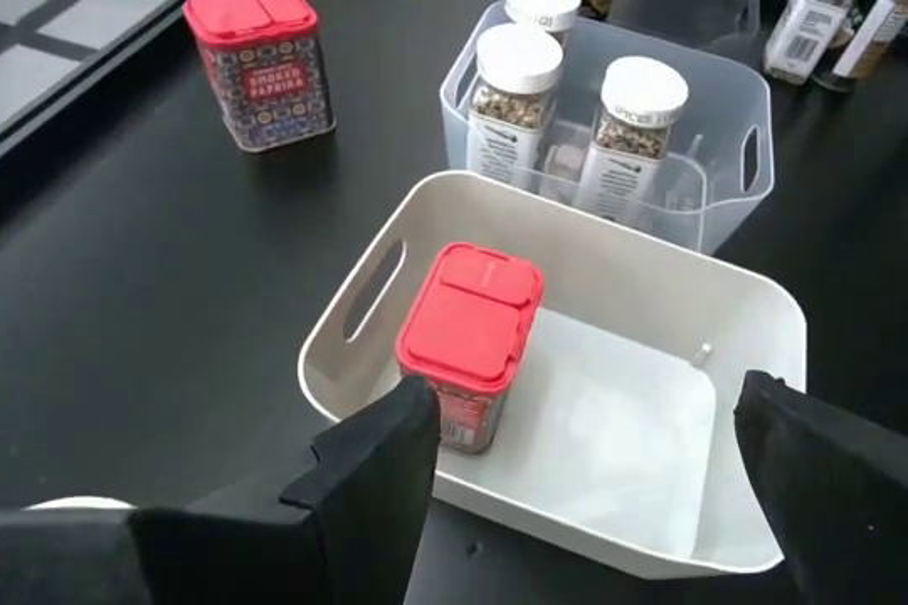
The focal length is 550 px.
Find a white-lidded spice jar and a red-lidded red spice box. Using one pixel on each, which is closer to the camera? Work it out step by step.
White-lidded spice jar: pixel (518, 51), depth ~ 28.5 cm
Red-lidded red spice box: pixel (461, 338), depth ~ 21.3 cm
Depths: 21.3 < 28.5
Answer: red-lidded red spice box
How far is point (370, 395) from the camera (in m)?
0.280
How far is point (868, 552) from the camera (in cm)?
6.8
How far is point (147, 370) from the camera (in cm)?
27.1
